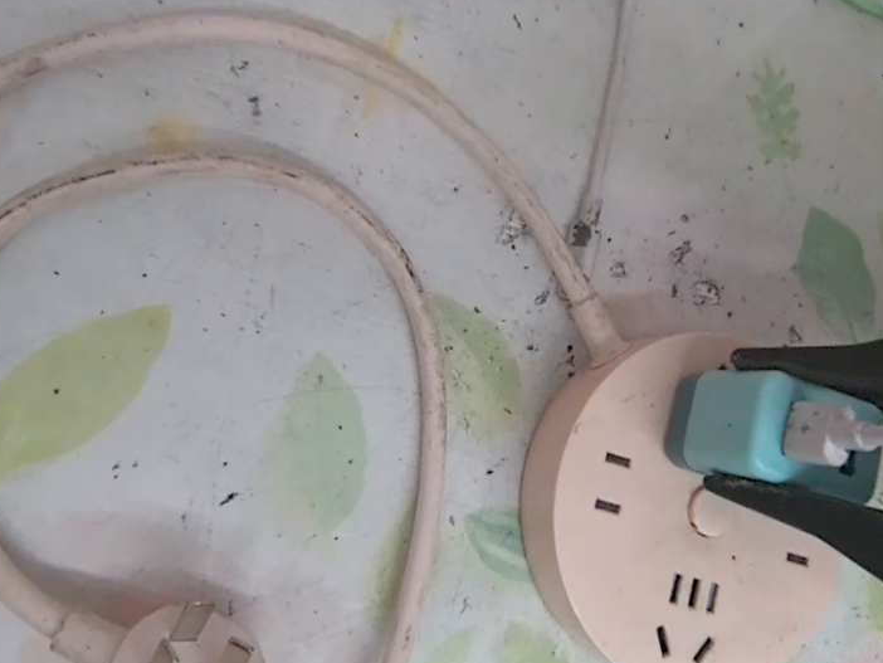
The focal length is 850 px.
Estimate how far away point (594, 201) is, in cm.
27.8
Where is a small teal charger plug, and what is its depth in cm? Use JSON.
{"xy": [731, 404], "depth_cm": 22.1}
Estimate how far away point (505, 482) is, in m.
0.261
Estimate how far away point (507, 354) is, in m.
0.264
